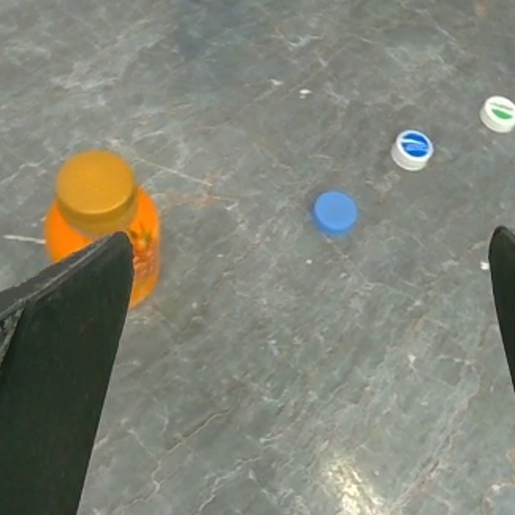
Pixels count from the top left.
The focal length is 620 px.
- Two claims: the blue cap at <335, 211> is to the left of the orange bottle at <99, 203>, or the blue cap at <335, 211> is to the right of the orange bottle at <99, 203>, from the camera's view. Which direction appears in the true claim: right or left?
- right
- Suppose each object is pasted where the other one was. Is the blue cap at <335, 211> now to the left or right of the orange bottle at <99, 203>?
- left
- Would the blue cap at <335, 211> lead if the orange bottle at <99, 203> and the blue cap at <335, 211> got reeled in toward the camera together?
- no
